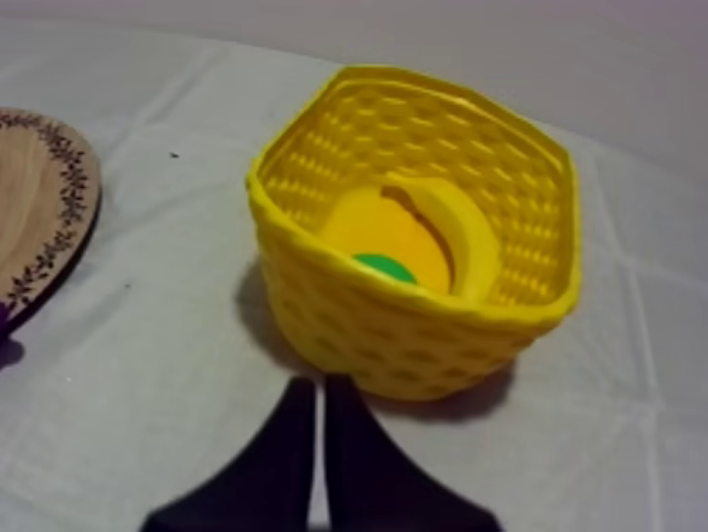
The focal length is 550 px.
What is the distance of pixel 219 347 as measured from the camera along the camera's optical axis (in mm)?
312

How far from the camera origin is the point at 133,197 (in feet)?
1.263

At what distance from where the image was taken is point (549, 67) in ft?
1.884

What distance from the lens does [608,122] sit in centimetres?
59.6

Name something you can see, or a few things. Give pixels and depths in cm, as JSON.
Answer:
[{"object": "basket", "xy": [417, 319], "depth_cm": 23.7}]

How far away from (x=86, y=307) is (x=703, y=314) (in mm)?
490

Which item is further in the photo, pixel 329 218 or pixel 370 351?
pixel 329 218

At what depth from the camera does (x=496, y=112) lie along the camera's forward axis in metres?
0.375

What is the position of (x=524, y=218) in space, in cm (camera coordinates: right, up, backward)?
(12.2, 3.4, -37.9)

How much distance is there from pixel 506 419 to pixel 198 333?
19.1 centimetres

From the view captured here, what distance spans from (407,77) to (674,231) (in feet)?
1.105

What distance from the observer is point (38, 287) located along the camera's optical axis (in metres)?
0.297

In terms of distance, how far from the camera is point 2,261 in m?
0.312

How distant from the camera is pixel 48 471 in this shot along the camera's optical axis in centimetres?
23.3

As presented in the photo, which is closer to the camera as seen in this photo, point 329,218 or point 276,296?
point 276,296

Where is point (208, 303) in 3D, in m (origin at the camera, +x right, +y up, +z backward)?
(-0.090, -0.023, -0.332)

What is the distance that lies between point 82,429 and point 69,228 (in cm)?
14.7

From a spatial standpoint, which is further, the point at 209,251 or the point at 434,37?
the point at 434,37
